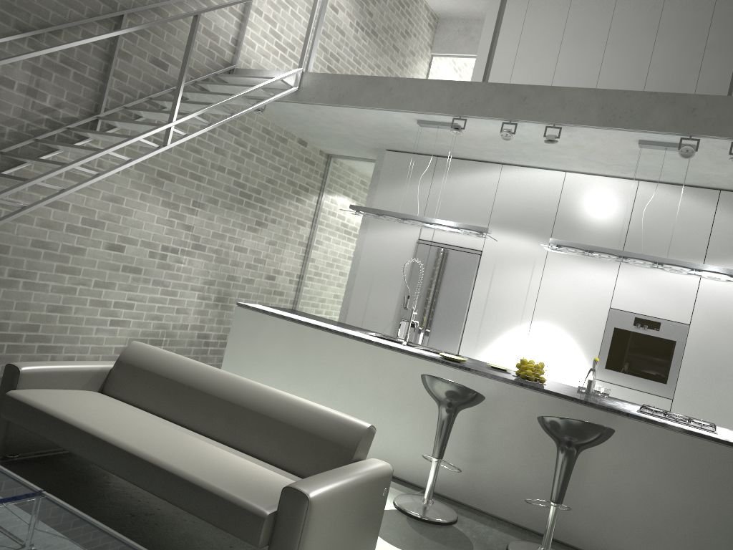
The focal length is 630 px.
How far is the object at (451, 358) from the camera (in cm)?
499.6
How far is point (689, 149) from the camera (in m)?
4.550
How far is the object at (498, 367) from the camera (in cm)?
522.7
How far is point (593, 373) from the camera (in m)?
4.839
